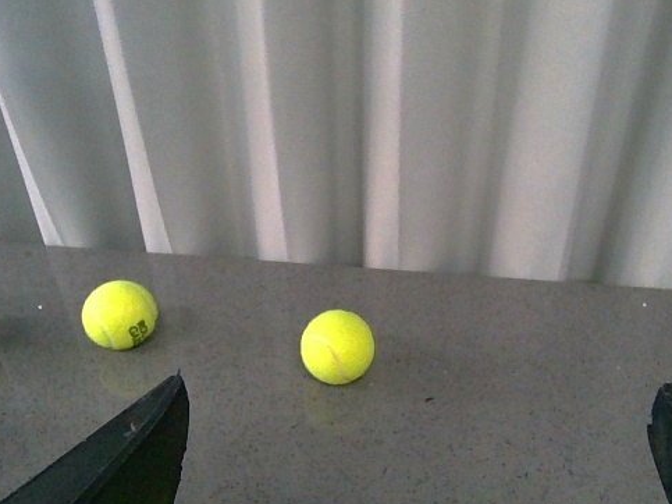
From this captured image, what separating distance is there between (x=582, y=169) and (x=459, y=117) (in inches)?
5.74

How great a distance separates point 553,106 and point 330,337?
13.24 inches

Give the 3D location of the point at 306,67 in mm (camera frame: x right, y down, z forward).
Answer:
(-31, -200, 611)

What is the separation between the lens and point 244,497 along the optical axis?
0.408 metres

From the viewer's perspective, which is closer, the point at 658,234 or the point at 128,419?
the point at 128,419

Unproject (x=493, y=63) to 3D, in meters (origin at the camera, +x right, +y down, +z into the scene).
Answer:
(0.165, -0.198, 0.579)

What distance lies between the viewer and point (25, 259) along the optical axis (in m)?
0.746

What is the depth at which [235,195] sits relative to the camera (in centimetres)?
72.8

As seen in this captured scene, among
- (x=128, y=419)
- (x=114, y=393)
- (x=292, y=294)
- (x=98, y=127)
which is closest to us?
(x=128, y=419)

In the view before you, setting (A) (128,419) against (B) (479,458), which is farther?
(B) (479,458)

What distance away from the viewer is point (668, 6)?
0.534 m

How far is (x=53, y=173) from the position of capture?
0.724 metres

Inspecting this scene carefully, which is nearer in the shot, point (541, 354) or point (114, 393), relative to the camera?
point (114, 393)

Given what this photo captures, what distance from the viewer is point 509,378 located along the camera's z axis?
517 millimetres

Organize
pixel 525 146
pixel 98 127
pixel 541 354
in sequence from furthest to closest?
pixel 98 127
pixel 525 146
pixel 541 354

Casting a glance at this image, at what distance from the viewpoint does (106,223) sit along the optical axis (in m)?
0.779

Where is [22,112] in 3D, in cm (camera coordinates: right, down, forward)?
(-37.1, -16.5, 67.8)

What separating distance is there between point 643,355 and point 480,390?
0.605 ft

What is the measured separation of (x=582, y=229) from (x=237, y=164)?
0.430 meters

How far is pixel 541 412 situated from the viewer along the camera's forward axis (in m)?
0.475

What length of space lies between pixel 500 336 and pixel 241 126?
1.256 ft

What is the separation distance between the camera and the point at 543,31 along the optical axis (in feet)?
1.784

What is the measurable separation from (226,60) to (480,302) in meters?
0.400
